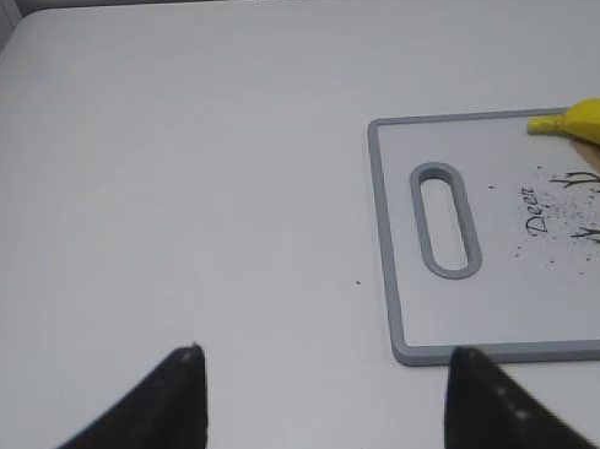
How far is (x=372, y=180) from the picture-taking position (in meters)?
0.478

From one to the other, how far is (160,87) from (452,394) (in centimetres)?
52.0

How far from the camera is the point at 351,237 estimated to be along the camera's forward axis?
0.443 metres

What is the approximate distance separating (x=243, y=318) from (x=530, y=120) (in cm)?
29.1

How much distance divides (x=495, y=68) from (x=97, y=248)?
0.387 meters

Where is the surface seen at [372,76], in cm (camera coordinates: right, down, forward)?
(6.8, -13.9, 56.8)

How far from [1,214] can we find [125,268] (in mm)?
124

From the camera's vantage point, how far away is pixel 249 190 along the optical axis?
482 millimetres

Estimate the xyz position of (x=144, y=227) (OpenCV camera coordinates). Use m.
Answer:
(-0.119, 0.002, 0.464)

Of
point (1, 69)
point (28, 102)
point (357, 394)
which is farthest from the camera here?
point (1, 69)

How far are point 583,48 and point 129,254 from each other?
1.495 feet

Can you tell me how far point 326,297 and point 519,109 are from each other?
24.9cm

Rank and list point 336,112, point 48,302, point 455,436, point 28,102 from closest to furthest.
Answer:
point 455,436 → point 48,302 → point 336,112 → point 28,102

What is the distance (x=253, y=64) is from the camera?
594 millimetres

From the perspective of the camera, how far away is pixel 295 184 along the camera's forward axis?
0.483 m

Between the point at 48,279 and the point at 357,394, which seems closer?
the point at 357,394

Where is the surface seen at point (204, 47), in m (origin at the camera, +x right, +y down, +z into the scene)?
(-0.097, -0.180, 0.620)

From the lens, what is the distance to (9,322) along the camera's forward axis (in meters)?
0.416

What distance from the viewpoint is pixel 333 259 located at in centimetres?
43.1

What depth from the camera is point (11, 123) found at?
22.04 inches

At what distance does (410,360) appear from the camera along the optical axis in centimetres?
37.1

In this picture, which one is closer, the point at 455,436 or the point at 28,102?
the point at 455,436

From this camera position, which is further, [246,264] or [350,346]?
[246,264]
